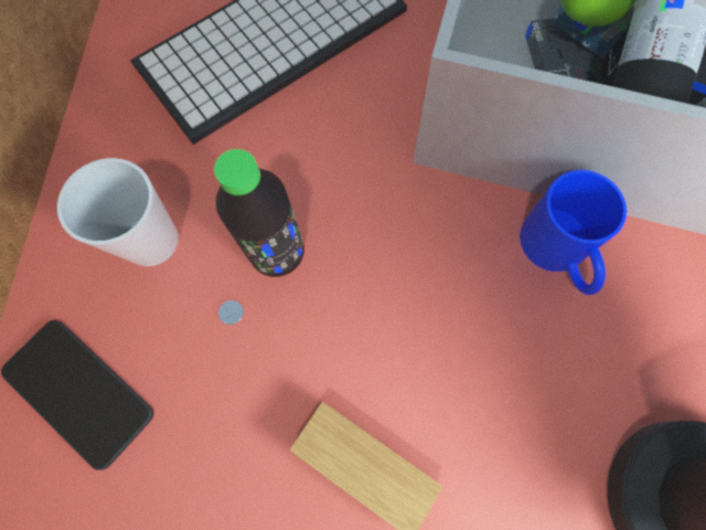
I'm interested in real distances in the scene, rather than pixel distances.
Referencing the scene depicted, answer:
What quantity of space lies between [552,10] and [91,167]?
0.54 m

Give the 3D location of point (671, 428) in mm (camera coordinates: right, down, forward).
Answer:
(278, 143, 445)

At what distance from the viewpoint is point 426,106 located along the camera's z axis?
0.47 m

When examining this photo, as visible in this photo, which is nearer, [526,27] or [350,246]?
[350,246]

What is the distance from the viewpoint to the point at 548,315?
0.51m

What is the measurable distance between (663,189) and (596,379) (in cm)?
19.1

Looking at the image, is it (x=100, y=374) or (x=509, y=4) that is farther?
(x=509, y=4)

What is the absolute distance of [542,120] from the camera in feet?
1.44

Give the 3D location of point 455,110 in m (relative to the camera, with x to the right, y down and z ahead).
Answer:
(0.091, -0.137, 0.461)

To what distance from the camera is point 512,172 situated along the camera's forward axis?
20.83 inches

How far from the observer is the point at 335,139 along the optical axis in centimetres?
57.8

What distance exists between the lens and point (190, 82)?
585mm

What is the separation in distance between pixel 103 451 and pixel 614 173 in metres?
0.54

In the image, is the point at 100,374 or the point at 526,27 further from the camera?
the point at 526,27

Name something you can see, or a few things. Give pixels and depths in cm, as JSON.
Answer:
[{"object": "keyboard", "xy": [252, 54], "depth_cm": 59.4}, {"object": "coin", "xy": [231, 313], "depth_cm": 52.0}, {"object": "mug", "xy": [580, 216], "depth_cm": 53.0}, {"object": "phone", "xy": [77, 394], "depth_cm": 49.4}]

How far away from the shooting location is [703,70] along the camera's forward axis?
1.544 ft

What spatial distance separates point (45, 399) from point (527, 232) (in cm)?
48.5

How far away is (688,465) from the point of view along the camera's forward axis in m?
0.42
